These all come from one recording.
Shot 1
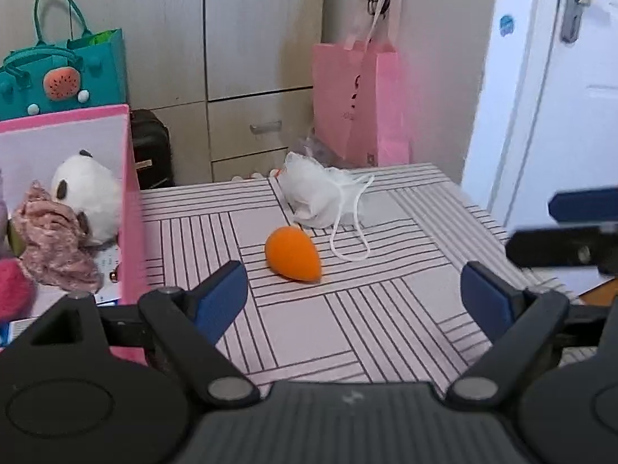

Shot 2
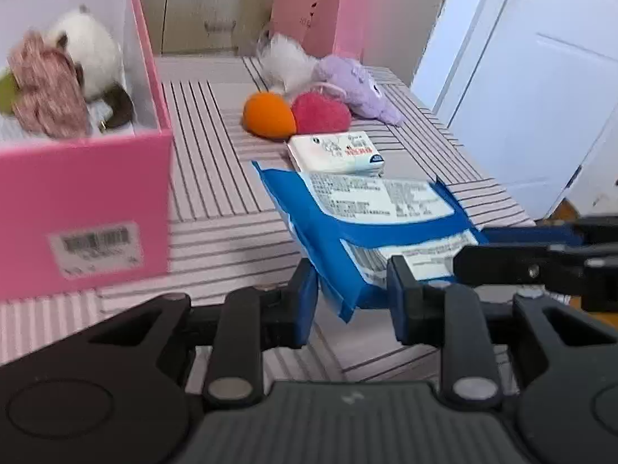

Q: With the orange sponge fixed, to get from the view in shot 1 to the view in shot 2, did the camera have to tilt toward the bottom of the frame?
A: yes
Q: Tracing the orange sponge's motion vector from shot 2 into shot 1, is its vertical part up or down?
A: down
